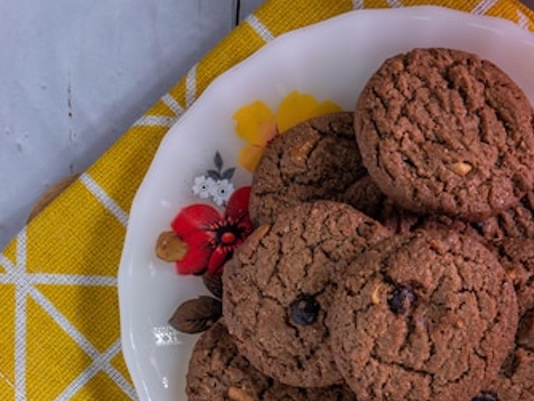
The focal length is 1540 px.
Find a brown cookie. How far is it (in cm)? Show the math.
Position in the image: (422, 321)
Opposite edges: (355, 393), (488, 250)
Size in pixels = √((488 − 355)² + (393 − 250)²) = 195 px
Actual size ≈ 5.6 cm
Distance from the camera = focal length × actual size / size in pixels = 1540 × 5.6 / 195 = 44.2 cm
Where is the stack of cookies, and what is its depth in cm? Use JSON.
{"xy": [427, 293], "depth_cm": 43.9}
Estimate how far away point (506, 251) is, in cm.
45.6
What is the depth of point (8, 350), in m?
0.515
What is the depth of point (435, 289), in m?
0.440
